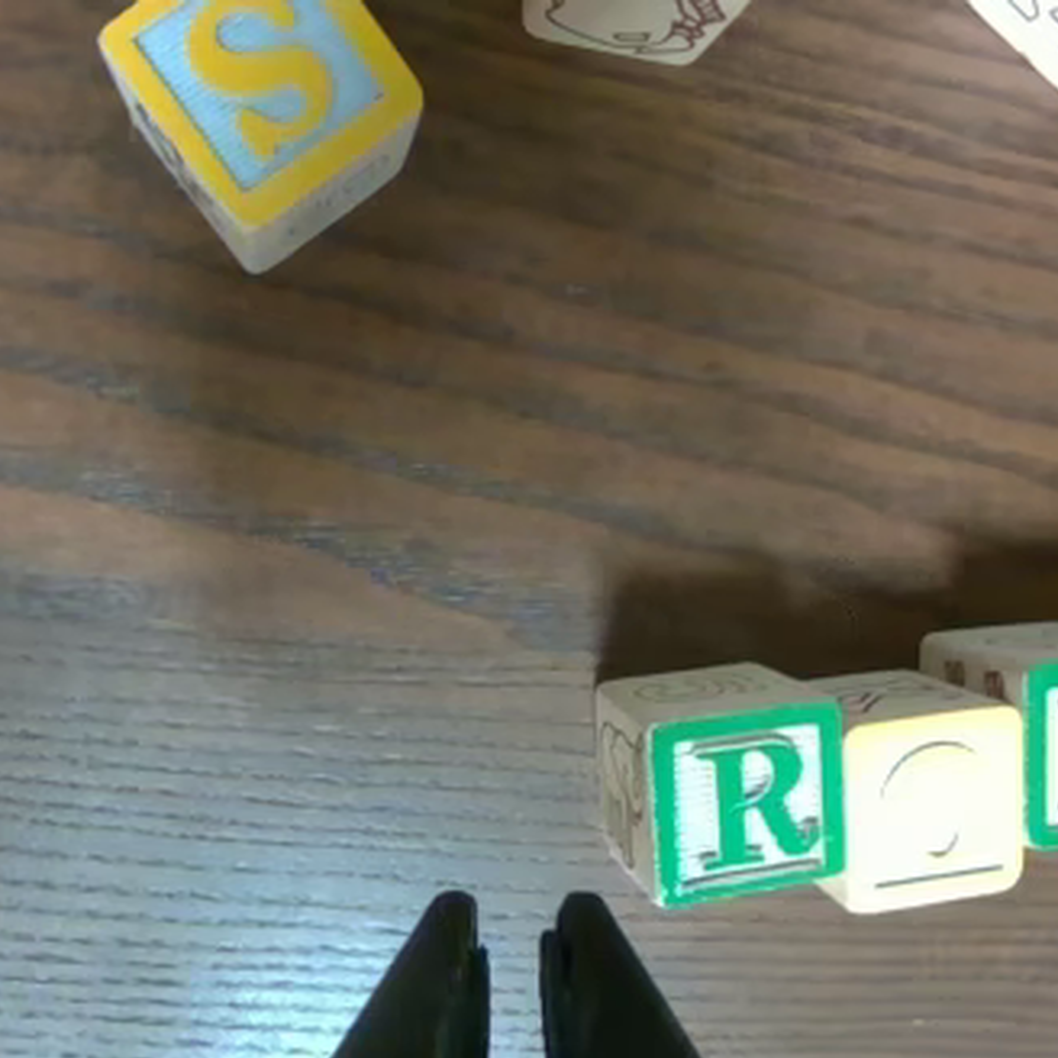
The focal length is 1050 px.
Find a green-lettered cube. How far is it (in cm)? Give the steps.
Location: (717, 737)
Edge pixels: (605, 792), (840, 775)
Size in pixels = √((840 - 605)² + (792 - 775)²) = 236 px
Real size ≈ 3.6 cm
Distance = focal length × real size / size in pixels = 1050 × 3.6 / 236 = 16.0 cm
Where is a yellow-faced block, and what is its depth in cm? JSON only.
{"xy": [266, 82], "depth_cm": 13.1}
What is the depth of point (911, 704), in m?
0.164
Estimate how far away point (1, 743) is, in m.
0.161
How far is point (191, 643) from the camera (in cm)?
16.5
